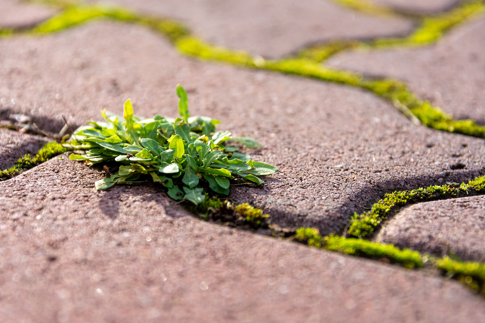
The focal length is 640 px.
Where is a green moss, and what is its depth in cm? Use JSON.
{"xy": [251, 214], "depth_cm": 28.4}
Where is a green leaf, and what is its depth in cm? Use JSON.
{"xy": [130, 121], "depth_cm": 31.4}
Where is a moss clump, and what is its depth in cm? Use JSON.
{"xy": [373, 250], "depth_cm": 26.6}
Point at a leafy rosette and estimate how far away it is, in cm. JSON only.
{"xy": [169, 153], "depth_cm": 30.0}
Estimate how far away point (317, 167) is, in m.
0.319
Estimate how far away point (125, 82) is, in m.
0.407
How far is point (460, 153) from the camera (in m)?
0.337
